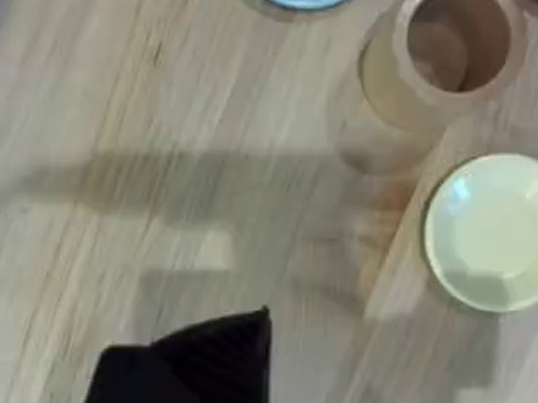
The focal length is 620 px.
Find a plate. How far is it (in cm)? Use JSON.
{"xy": [502, 222], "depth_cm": 32.1}
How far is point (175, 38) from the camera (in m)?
0.307
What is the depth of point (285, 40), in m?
0.311
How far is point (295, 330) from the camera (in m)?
0.323
